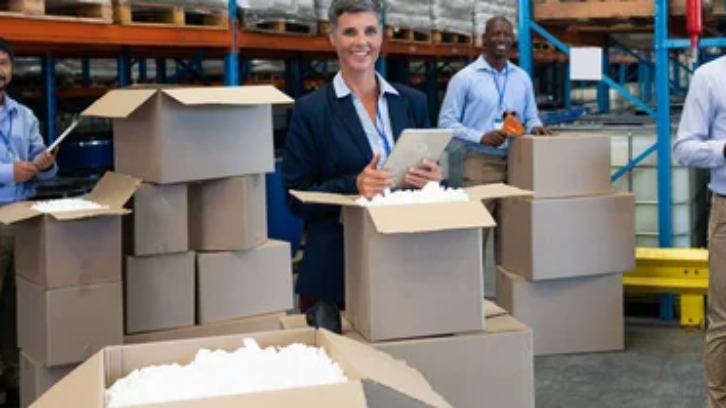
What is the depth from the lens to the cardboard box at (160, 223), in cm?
471.9
